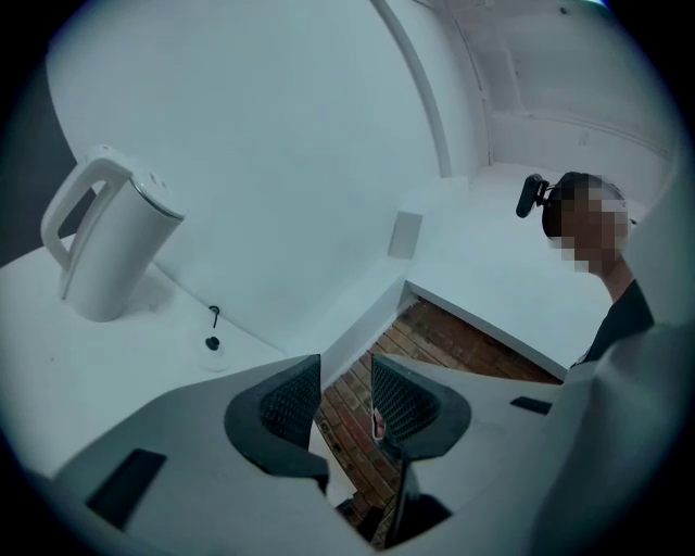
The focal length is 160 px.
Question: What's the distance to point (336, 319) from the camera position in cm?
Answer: It's roughly 68.5 centimeters from the lens.

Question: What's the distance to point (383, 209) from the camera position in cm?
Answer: It's roughly 69.0 centimeters from the lens.

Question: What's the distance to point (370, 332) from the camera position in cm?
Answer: It's roughly 72.1 centimeters from the lens.

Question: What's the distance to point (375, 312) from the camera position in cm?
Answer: It's roughly 68.6 centimeters from the lens.

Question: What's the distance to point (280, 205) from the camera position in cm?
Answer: It's roughly 46.4 centimeters from the lens.

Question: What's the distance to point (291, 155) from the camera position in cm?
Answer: It's roughly 41.5 centimeters from the lens.

